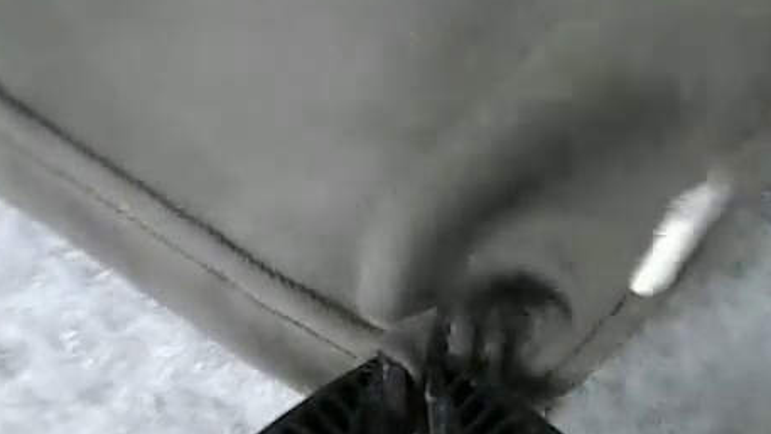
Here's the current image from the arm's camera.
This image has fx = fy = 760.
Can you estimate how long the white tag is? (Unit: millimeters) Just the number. 29
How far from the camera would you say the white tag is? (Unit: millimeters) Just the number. 151
